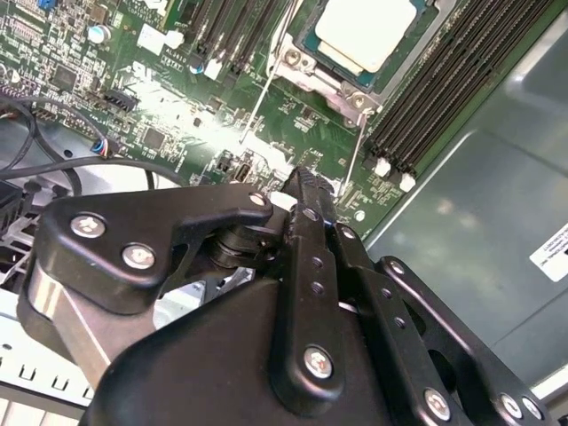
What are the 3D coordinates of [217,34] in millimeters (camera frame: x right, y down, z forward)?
(-35, -96, 190)

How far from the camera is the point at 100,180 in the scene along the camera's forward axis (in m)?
0.250

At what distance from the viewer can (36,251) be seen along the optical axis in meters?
0.067

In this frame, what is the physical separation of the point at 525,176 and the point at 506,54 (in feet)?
0.269

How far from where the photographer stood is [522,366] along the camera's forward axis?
12.2 cm

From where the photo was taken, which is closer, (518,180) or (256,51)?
(518,180)

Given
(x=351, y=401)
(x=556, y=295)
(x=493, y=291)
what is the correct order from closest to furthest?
(x=351, y=401) → (x=556, y=295) → (x=493, y=291)

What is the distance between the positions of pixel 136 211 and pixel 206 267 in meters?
0.033

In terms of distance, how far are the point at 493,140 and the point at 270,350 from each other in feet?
0.616

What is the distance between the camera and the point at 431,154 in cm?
23.0

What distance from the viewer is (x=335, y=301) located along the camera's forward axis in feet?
0.267

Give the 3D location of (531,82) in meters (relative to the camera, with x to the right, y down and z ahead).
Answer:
(0.138, -0.072, 0.192)

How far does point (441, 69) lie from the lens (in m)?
0.203

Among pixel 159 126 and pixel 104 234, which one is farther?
pixel 159 126

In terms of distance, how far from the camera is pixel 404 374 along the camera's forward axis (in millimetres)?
69

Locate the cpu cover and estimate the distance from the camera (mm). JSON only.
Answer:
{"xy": [306, 70], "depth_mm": 199}

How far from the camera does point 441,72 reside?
204 mm

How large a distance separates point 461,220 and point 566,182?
0.169 ft
